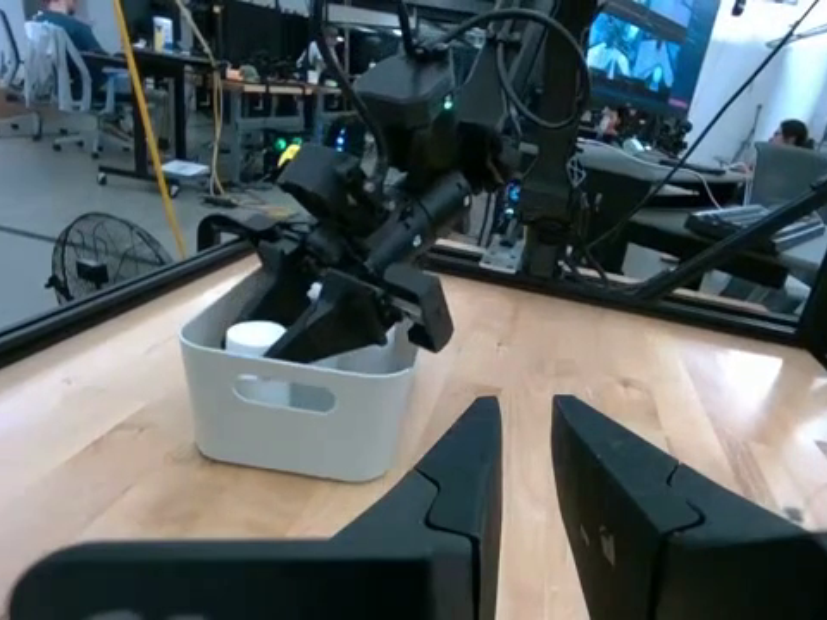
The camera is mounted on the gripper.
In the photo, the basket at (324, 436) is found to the left of the gripper.
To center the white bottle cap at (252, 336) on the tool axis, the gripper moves 5.8 inches left and 2.9 inches down.
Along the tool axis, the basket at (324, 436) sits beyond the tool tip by 7.4 inches.
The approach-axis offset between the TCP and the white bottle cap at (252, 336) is 8.8 inches.
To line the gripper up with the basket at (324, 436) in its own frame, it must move 4.9 inches down.
